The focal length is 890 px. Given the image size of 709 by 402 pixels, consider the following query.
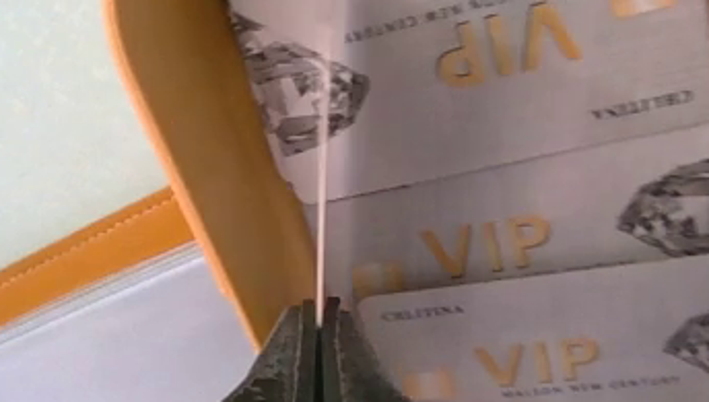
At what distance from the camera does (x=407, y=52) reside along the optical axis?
0.17 m

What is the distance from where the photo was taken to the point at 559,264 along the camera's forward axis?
7.46 inches

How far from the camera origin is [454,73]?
0.569 ft

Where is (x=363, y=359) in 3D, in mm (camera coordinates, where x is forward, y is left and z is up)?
(115, -1, -21)

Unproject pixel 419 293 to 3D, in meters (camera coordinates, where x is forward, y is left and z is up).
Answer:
(0.195, -0.014, -0.020)

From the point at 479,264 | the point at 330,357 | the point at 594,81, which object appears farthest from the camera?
the point at 479,264

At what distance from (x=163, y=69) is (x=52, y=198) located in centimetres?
7.5

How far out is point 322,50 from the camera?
0.18 meters

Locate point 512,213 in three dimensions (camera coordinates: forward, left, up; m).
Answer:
(0.186, -0.033, -0.003)

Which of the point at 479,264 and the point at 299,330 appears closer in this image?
the point at 299,330

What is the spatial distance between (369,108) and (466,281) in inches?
1.76

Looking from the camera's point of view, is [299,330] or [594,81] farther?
[594,81]

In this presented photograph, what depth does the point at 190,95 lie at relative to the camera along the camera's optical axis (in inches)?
6.54

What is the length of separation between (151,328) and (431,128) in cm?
8.9

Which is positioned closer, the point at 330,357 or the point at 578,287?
the point at 330,357

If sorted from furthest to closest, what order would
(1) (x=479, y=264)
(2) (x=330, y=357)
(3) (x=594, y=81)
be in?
1. (1) (x=479, y=264)
2. (3) (x=594, y=81)
3. (2) (x=330, y=357)

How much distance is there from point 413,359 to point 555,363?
3.2 centimetres

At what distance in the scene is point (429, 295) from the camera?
19.4 cm

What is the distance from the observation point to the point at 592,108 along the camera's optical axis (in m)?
0.17

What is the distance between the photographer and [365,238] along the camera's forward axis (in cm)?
19.4

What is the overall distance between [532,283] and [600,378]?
3.0 centimetres

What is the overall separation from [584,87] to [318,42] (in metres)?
0.05

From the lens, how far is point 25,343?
8.93 inches
